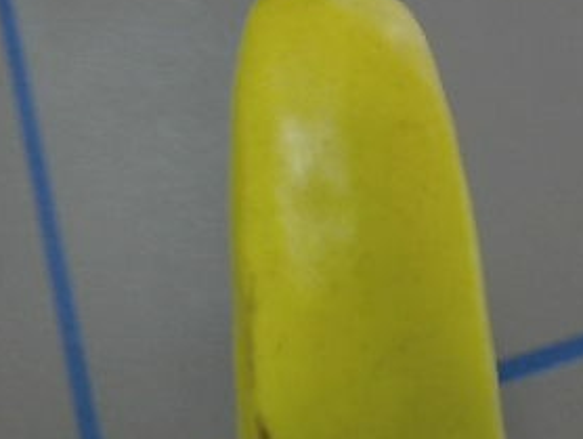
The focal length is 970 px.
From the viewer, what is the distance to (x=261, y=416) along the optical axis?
0.433ft

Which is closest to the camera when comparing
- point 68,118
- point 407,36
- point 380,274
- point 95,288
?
point 380,274

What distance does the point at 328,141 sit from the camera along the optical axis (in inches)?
5.27

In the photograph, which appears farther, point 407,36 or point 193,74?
point 193,74

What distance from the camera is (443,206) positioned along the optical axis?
135 mm

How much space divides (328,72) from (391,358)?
41 mm

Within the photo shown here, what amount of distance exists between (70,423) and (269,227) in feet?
1.10

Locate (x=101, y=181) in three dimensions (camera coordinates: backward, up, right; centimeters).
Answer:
(-48.5, 1.9, -9.5)

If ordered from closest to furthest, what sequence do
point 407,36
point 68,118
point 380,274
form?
1. point 380,274
2. point 407,36
3. point 68,118

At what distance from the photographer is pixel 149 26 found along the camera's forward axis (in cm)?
51.6

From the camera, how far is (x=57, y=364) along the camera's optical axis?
0.45 metres

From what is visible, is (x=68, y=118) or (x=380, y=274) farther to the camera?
(x=68, y=118)

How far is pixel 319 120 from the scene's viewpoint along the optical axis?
0.14 metres

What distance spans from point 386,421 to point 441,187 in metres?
0.03

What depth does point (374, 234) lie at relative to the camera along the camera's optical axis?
12.9 centimetres

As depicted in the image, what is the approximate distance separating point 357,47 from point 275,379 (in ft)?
0.16

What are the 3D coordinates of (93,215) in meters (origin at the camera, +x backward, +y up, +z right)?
(-0.479, 0.002, -0.098)

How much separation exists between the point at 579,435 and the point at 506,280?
7.2 cm

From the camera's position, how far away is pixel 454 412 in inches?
5.04

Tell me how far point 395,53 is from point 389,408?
0.05 m

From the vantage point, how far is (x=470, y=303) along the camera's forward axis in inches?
5.28

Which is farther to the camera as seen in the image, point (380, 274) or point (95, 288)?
point (95, 288)

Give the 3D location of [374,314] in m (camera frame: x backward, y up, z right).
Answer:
(-0.126, -0.012, 0.011)
